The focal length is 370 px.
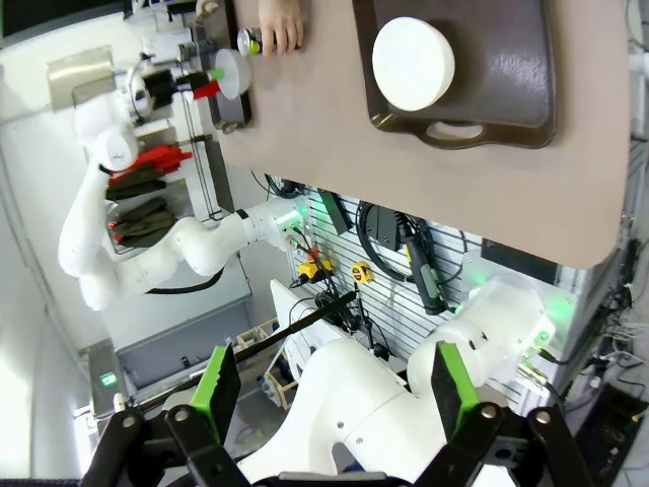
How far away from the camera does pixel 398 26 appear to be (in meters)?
0.366

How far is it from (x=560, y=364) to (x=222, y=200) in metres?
4.488

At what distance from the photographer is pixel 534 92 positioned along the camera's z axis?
32.1 cm

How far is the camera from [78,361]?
4152mm

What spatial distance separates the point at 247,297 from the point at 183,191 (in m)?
1.897

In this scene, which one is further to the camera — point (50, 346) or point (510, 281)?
point (50, 346)

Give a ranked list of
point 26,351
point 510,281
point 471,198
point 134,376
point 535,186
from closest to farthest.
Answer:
point 535,186
point 471,198
point 510,281
point 26,351
point 134,376

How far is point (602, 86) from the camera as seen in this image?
25.5 cm

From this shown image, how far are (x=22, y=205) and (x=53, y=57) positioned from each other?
1895 mm

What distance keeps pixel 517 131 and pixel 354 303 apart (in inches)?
31.17

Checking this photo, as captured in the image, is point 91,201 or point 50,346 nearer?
point 91,201

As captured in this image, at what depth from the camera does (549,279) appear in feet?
1.728

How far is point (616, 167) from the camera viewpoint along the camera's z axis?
27.6 centimetres

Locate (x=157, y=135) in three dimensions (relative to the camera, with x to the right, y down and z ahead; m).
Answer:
(-2.099, -1.419, 4.003)

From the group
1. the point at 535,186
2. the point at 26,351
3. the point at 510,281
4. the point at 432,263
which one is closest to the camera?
the point at 535,186

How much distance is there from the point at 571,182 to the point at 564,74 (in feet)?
0.372

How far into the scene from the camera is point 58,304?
4.079 m

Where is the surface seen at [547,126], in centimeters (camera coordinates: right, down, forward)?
(22.4, -12.9, 31.8)

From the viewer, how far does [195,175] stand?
4.285m

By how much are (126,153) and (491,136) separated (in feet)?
2.290

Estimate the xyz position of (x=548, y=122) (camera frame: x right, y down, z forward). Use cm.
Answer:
(22.6, -13.4, 31.9)

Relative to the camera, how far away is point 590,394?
1116mm

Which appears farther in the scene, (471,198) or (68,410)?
(68,410)
